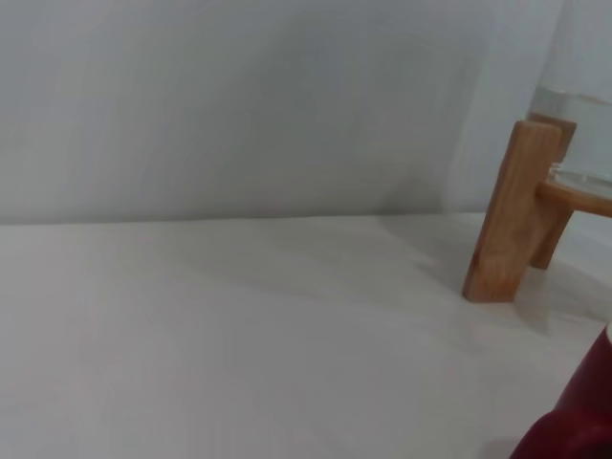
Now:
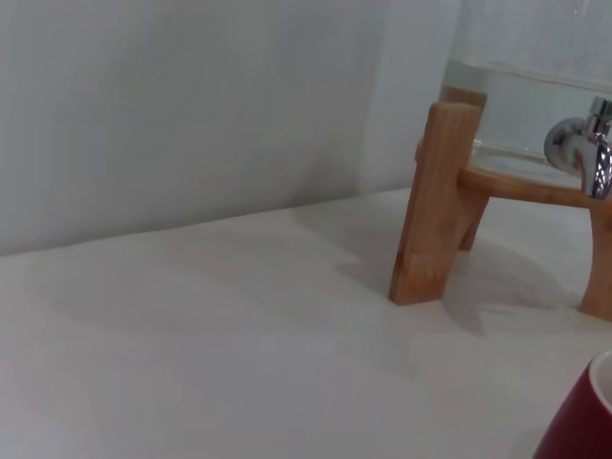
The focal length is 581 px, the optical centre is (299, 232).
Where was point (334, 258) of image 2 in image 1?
[414, 259]
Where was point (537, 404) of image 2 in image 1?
hidden
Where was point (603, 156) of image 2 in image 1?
out of view
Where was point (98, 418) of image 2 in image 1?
[214, 341]
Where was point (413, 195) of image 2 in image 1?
[493, 201]
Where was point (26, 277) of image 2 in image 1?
[157, 239]
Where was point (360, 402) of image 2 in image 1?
[428, 365]
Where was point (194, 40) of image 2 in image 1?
[311, 58]
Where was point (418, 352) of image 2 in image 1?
[485, 338]
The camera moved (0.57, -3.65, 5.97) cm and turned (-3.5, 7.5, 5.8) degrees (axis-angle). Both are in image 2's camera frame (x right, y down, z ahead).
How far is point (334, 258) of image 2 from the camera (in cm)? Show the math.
Same point in image 1: (414, 259)
Lens distortion: small
With the camera's turn undone = (414, 259) rotated by (3.5, -7.5, -5.8) degrees = (337, 216)
Shift in y = 216 − 258 = -42 px
Pixels from centre = 216 − 232 = -16 px
Depth = (focal length × move down − pixels from centre × move ahead) / shift = (581 × (-3.65) − (-16) × 5.97) / (-42) = (-2120.65 − (-95.52)) / (-42) = -2025.13 / (-42) = 48.2 cm
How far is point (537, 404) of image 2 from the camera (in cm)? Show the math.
Same point in image 1: hidden, so can't triangulate
Depth ≈ 33.1 cm
